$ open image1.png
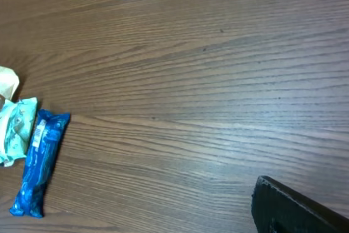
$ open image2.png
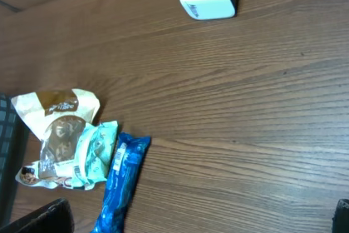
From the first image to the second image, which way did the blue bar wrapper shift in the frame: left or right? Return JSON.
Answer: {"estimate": "right"}
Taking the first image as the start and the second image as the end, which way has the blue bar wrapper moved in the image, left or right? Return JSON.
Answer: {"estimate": "right"}
